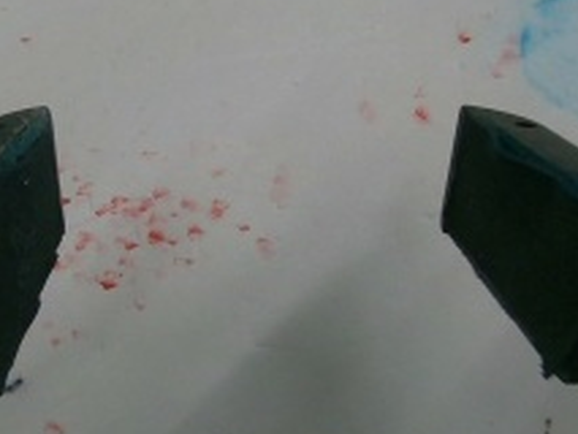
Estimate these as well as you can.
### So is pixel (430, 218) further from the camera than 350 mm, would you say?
No.

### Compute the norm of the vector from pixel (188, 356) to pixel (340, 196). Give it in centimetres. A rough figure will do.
5 cm.

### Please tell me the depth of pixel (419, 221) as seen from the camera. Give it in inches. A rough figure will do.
6 in.

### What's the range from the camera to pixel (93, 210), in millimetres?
157 mm.

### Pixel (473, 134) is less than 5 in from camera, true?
Yes.

